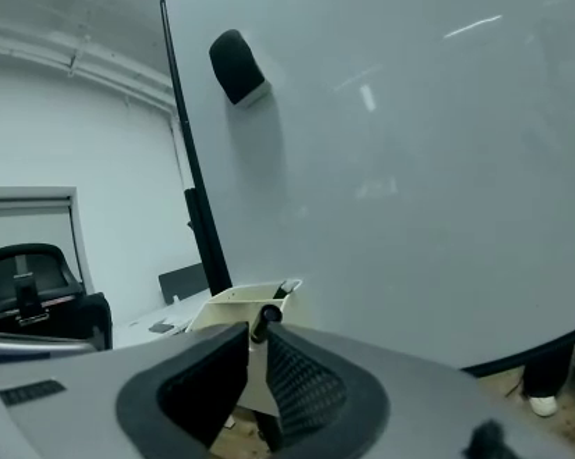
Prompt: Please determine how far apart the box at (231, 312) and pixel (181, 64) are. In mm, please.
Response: About 433 mm

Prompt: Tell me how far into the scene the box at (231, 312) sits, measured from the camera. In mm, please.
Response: About 235 mm

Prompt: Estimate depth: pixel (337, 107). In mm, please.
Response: About 204 mm

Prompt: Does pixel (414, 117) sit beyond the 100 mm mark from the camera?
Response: Yes

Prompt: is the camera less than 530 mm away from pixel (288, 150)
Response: Yes

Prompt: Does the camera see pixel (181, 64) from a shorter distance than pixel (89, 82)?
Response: Yes

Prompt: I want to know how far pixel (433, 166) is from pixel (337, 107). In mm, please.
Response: About 111 mm

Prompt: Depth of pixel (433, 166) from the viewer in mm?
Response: About 175 mm

